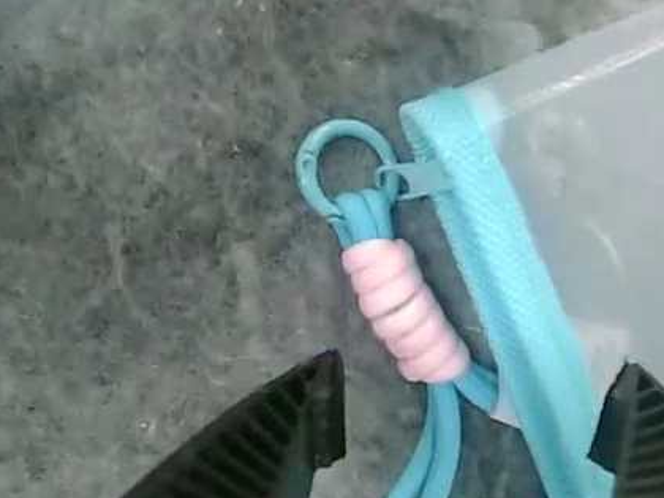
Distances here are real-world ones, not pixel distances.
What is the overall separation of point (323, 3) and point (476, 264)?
0.06m

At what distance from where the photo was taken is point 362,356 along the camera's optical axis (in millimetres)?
163

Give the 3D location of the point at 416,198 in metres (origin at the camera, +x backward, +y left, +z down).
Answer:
(-0.156, -0.019, -0.011)

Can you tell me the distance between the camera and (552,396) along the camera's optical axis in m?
0.14

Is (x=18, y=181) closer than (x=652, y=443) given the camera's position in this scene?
No

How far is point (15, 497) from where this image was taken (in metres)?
0.16

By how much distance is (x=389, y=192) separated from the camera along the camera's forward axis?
154 mm

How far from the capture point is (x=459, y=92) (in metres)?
0.15

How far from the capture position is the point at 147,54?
15.1 cm

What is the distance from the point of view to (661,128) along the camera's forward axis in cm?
15.8

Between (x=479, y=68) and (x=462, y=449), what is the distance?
0.291ft

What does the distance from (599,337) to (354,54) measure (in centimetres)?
8.7

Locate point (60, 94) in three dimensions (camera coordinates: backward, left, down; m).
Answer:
(-0.151, 0.054, -0.031)

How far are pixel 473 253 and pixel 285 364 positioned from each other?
0.170 ft

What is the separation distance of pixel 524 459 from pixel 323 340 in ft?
0.19

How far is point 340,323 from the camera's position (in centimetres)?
16.1

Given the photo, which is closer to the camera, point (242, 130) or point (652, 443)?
point (652, 443)

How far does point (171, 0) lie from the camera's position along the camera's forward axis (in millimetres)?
149

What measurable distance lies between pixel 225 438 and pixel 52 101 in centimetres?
8.4

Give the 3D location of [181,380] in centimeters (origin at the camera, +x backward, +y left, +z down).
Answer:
(-16.2, 3.3, 2.9)
